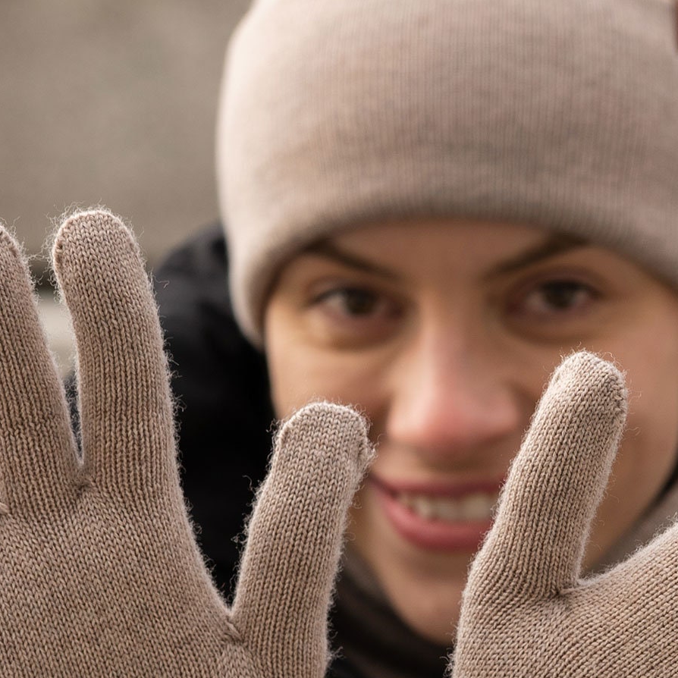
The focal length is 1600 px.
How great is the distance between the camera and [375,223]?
829mm

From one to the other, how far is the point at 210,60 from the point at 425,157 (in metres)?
0.90

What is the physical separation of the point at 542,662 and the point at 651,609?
0.14ft

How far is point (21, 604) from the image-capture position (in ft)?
1.84

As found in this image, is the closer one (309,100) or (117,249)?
(117,249)

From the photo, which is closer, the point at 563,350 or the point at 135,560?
the point at 135,560

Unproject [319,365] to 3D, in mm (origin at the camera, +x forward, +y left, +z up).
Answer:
(832, 10, -14)

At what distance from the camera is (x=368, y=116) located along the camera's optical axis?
32.8 inches

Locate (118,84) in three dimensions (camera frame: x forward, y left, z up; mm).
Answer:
(1692, 225, 259)

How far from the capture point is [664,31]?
34.5 inches

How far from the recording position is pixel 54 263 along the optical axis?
56 cm

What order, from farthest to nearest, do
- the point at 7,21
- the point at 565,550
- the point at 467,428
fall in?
the point at 7,21 > the point at 467,428 > the point at 565,550

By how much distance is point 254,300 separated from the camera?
0.90 metres

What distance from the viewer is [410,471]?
0.80 meters

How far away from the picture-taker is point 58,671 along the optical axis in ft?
1.83

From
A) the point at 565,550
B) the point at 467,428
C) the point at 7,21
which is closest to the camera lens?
the point at 565,550

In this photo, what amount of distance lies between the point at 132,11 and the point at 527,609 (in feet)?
4.10

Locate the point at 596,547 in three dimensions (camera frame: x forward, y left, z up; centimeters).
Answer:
(84, -14, -11)

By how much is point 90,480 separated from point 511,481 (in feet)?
0.50

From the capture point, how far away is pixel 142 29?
1692 mm

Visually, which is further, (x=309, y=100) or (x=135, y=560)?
(x=309, y=100)

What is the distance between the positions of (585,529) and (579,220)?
0.30m

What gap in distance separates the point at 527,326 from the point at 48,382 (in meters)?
0.31
